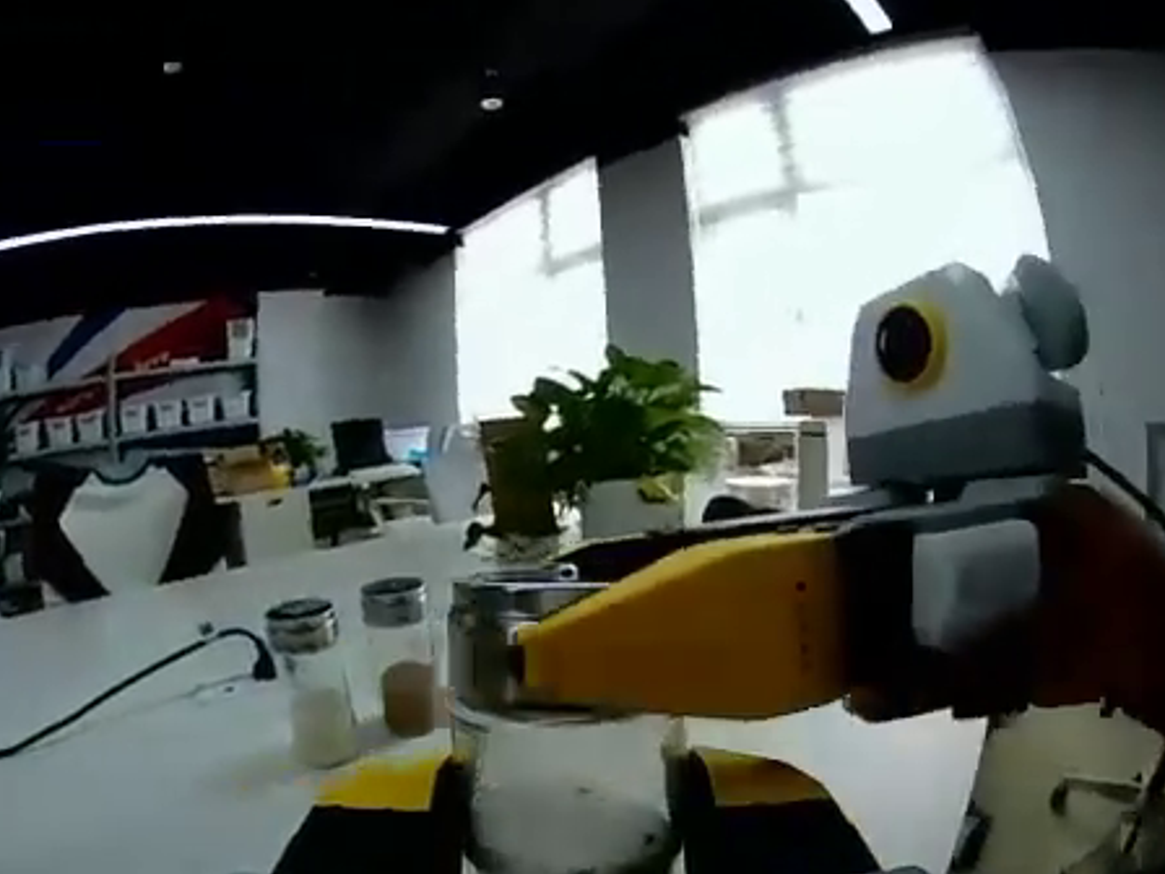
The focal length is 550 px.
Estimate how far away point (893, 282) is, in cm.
190.9
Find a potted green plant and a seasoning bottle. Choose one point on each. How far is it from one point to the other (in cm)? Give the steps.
Potted green plant: at (625, 430), depth ≈ 92.4 cm
Seasoning bottle: at (393, 599), depth ≈ 39.6 cm
Difference in the image plane ≈ 30.5 cm
Depth difference = 92.4 − 39.6 = 52.8 cm
Total distance = √(difference in the image plane² + depth difference²) = √(30.5² + 52.8²) = 61.0 cm
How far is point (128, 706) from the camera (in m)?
0.406
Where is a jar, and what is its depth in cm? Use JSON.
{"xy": [573, 846], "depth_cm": 7.8}
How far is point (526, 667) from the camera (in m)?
0.072
